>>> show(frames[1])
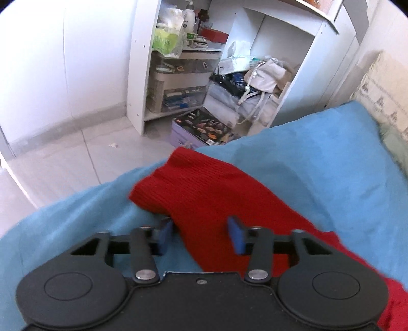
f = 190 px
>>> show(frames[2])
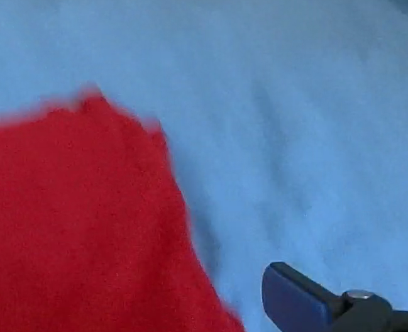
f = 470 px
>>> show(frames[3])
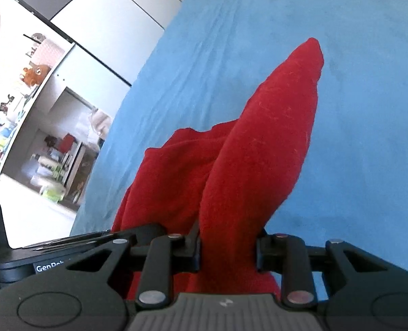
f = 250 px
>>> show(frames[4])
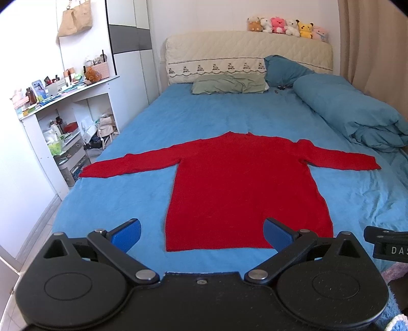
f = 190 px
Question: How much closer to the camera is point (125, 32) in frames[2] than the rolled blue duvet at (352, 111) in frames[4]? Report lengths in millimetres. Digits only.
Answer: 153

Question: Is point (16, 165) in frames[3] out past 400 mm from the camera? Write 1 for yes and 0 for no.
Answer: 1

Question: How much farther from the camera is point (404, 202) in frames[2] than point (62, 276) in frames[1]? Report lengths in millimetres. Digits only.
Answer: 222

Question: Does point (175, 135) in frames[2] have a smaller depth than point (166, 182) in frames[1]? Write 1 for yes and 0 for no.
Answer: 0

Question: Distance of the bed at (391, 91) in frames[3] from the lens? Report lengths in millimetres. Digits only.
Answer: 235

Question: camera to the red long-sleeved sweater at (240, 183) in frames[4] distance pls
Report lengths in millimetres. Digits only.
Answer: 554

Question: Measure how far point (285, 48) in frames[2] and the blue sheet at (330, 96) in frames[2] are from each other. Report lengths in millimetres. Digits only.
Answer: 89

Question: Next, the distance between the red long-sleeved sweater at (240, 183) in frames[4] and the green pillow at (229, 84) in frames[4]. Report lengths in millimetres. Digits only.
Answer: 1156

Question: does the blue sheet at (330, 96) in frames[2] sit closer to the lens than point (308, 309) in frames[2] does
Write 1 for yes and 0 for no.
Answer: 0

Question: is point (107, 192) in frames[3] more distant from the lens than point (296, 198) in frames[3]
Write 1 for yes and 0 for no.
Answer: 1

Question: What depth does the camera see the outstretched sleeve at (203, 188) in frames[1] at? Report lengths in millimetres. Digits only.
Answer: 156

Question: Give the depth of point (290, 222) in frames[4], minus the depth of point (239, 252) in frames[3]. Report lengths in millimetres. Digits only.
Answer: 324

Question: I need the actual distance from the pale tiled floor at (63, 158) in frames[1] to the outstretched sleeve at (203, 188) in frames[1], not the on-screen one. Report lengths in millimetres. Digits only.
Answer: 757

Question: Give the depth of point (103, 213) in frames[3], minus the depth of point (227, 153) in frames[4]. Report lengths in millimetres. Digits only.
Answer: -145

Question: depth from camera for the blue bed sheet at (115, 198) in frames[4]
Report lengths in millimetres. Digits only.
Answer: 535

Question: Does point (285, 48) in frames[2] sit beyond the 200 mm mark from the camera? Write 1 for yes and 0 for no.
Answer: 1

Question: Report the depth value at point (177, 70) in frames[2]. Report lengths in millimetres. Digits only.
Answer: 419

